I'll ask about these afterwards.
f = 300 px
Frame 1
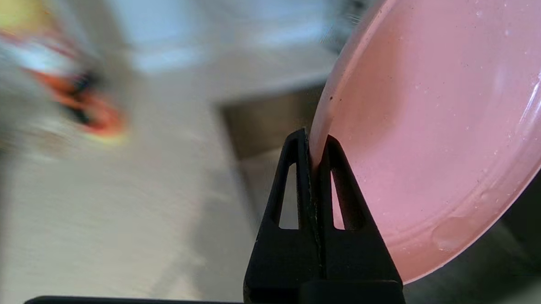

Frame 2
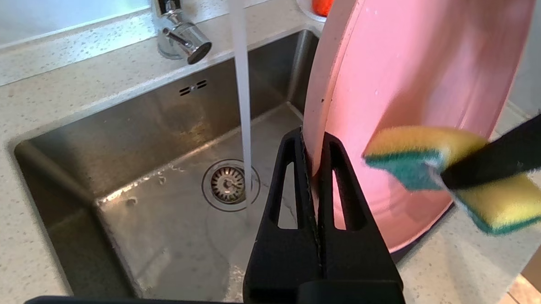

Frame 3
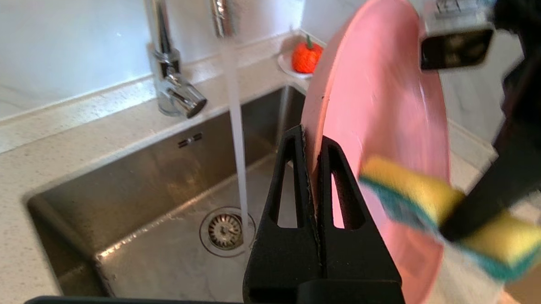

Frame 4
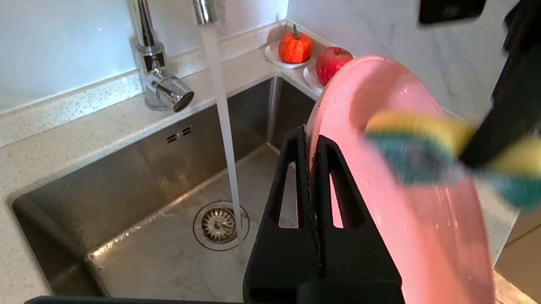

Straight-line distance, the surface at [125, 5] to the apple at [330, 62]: 37 cm.
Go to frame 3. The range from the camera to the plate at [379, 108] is 21 cm.
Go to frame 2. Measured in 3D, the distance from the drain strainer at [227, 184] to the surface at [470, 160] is 55 cm.
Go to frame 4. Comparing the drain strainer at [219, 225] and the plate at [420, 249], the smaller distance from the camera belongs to the plate.
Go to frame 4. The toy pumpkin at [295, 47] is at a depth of 65 cm.
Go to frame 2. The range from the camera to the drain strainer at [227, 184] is 65 cm.
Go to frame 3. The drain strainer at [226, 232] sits 67 cm from the camera.
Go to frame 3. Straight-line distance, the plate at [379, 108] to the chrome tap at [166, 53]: 37 cm.
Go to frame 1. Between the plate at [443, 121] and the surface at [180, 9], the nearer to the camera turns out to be the plate at [443, 121].
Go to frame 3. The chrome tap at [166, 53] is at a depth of 46 cm.
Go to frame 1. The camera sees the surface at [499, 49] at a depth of 16 cm.
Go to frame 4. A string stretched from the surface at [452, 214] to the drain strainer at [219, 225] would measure 53 cm.
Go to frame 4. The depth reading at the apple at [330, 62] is 58 cm.
